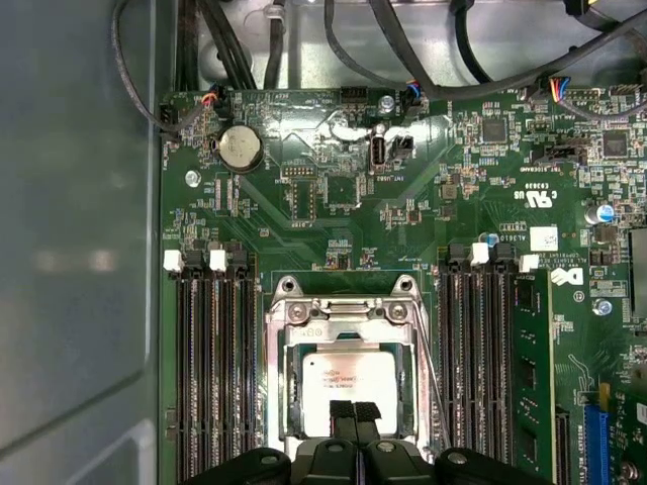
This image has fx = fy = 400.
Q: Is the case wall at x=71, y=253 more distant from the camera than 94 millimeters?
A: yes
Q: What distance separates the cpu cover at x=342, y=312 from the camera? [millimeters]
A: That's 185 millimeters.
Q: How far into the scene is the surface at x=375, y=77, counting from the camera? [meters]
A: That's 0.196 meters.
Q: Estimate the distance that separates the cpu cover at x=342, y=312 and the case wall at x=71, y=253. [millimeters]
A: It comes to 110 millimeters.
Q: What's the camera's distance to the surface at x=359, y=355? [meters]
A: 0.181 meters from the camera.
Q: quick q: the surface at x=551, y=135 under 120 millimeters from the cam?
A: no
